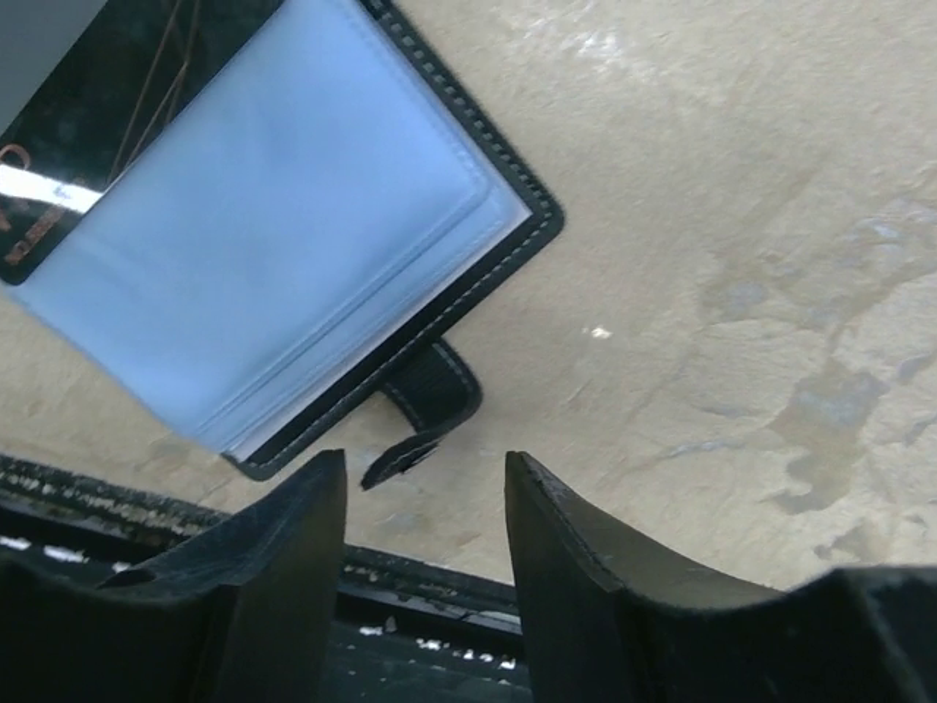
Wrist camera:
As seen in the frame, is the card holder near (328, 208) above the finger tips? Yes.
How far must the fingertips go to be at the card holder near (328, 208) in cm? Approximately 6.3 cm.
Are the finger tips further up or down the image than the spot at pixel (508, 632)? Up.
